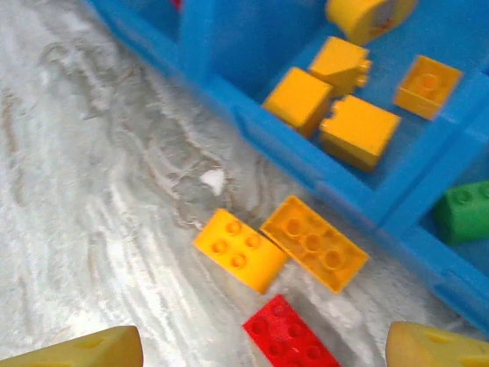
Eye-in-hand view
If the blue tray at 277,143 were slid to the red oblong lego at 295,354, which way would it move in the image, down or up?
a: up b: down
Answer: b: down
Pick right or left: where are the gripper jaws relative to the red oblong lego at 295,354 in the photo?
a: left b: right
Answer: a: left
